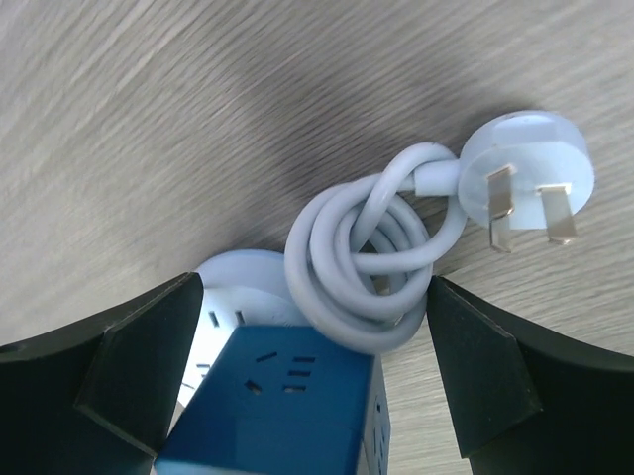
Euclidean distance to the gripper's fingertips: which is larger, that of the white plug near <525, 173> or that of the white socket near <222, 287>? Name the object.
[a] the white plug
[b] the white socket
a
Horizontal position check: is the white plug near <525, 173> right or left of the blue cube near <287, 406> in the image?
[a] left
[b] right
b
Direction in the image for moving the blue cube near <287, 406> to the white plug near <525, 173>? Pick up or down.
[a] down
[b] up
b
